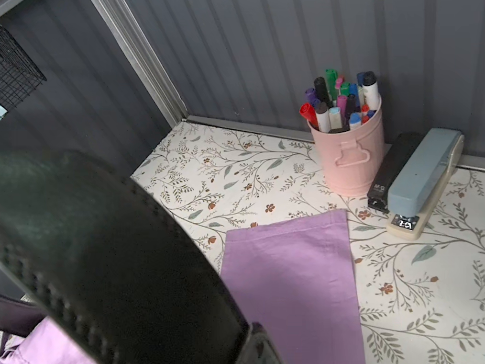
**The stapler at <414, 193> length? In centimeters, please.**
14.3 cm.

